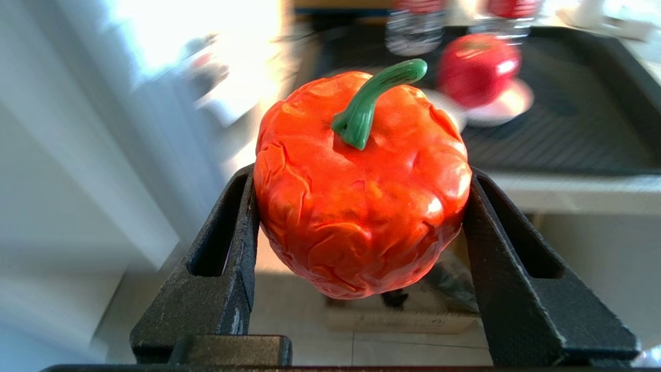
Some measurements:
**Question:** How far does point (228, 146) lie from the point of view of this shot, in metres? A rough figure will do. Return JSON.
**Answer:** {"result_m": 0.41}

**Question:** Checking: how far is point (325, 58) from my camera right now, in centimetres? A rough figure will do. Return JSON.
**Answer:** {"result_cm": 50}

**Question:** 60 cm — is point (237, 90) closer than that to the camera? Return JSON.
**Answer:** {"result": true}

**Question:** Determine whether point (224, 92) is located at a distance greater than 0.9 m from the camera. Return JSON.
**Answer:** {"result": false}

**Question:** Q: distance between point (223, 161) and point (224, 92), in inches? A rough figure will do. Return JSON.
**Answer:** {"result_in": 3}

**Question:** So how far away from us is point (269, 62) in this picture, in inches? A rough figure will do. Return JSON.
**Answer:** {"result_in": 21}

